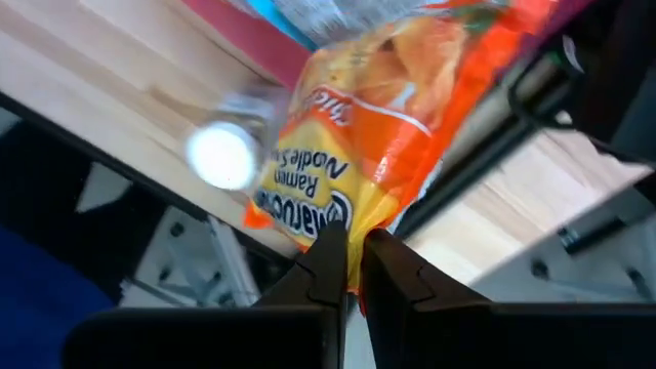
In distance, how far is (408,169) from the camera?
0.097 metres

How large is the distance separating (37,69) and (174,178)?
0.161 m

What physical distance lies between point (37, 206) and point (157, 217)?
13.25 inches

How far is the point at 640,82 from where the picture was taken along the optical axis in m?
0.120

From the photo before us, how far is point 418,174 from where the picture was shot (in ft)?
0.325

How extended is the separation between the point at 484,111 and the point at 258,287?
291 mm

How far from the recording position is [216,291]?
1.638m

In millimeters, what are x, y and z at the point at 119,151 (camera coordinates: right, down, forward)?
(-224, -33, 359)

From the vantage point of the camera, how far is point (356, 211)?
96 millimetres

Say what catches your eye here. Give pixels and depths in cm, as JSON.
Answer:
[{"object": "ramen noodle packet", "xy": [338, 174], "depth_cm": 10.5}]

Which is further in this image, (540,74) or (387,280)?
(540,74)

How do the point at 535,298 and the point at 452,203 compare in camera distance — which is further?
the point at 535,298

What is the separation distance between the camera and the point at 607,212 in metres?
1.436

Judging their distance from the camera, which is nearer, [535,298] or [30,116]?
[30,116]

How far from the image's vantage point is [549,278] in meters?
1.668

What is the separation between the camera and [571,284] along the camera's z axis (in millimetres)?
1662

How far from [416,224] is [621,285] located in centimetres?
193.8

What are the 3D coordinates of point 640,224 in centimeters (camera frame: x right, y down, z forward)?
(136.8, 19.0, 144.0)
